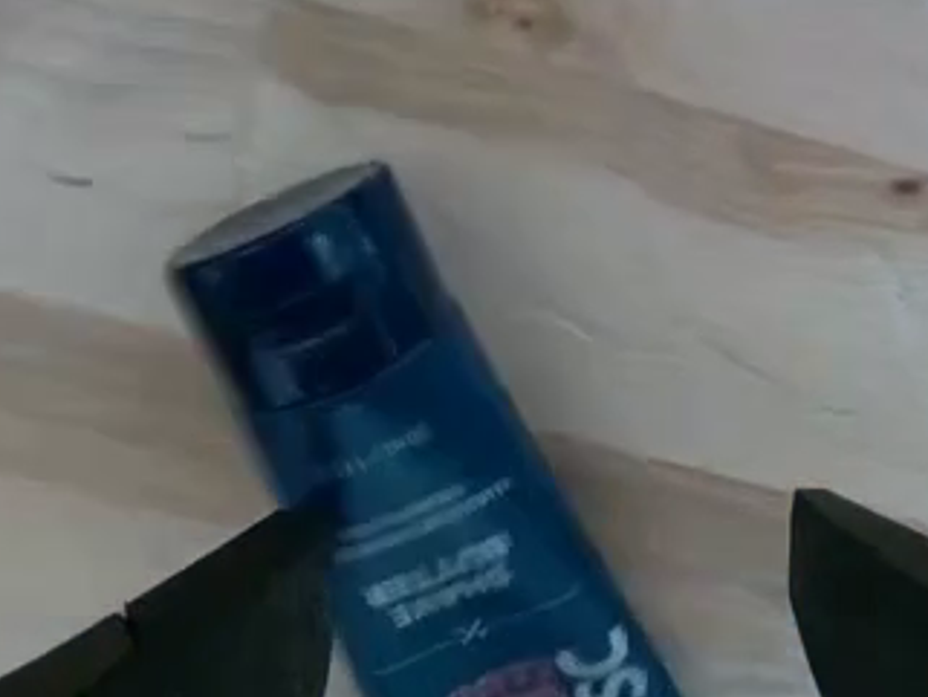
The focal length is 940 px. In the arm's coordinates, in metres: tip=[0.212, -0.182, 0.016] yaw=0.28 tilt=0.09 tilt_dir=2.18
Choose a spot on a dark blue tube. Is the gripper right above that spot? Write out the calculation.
Dark blue tube: at (437, 565)
Where the gripper would land: (552, 489)
Gap right in the picture ≈ -0.015 m
Gap up in the picture ≈ -0.009 m
Picture right, in the arm's axes = (cos(yaw), sin(yaw)) = (cos(0.28), sin(0.28)) = (0.961, 0.276)
Picture up, in the arm's axes = (-sin(yaw), cos(yaw)) = (-0.276, 0.961)
Move = gap right × picture right + gap up × picture up = -0.015 × (0.961, 0.276) + (-0.009) × (-0.276, 0.961) = (-0.012, -0.013) m
Target = tip + move = (0.212, -0.182) + (-0.012, -0.013) = (0.200, -0.195) m
Length of the move = √((-0.012)² + (-0.013)²) = 0.018 m
Lined up (within 0.02 m)? 0.018 < 0.02, so yes
